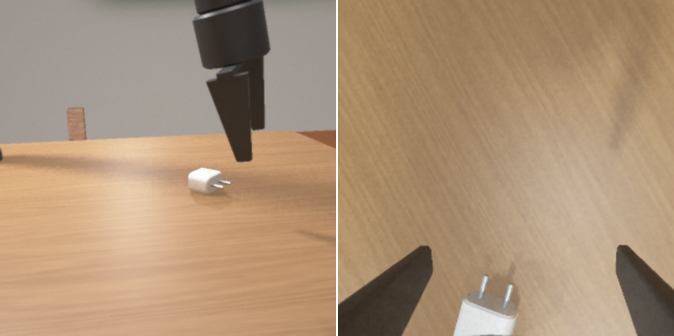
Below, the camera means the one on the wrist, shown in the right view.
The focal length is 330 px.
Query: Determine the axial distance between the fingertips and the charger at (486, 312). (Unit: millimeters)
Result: Roughly 48 millimeters.
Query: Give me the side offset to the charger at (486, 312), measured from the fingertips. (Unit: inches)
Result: Left by 1.2 inches.
